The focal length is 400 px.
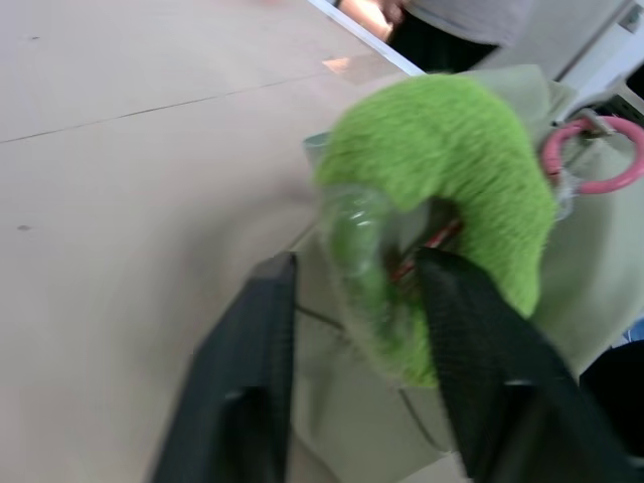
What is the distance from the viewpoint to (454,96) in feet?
0.30

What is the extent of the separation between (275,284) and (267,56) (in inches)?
16.94

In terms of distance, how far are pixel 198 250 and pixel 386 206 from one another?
160mm

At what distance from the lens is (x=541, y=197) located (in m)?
0.10

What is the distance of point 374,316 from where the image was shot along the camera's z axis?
0.326 ft

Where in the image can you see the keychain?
[552,153]

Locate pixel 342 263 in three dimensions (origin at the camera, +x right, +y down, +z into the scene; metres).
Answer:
(0.004, 0.005, 0.095)

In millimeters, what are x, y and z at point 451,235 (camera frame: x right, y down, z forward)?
(33, -1, 105)

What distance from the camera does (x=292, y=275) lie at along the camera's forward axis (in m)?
0.09

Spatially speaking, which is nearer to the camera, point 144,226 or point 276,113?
point 144,226

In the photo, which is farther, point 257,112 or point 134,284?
point 257,112

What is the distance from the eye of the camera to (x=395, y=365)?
104 mm

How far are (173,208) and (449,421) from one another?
20.4 cm

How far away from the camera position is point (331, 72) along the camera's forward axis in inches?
20.02

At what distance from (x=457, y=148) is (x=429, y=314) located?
3.9 cm

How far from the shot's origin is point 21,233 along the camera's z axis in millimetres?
188

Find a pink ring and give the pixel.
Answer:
[593, 151]

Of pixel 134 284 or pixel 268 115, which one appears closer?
pixel 134 284

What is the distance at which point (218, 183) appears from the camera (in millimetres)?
270
